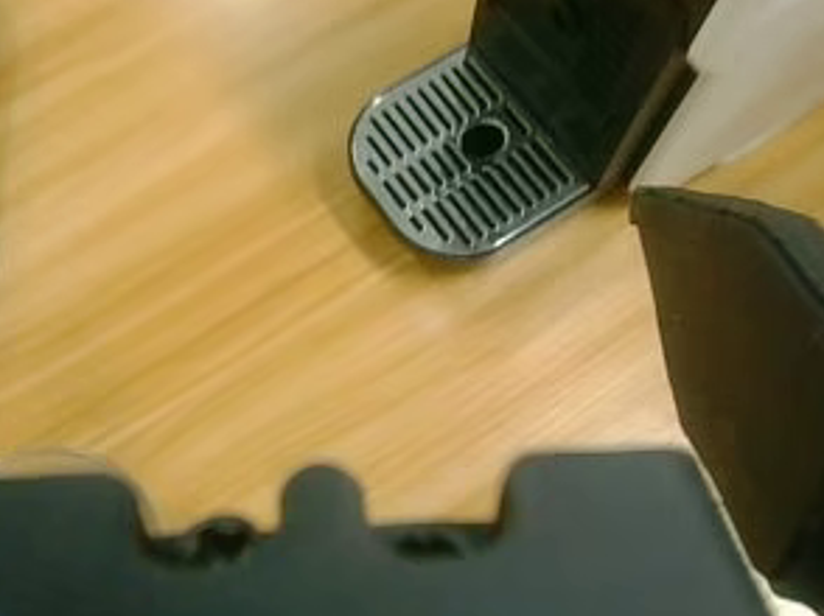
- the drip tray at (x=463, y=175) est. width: 7.3 centimeters.
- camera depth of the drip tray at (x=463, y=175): 33.4 centimeters.
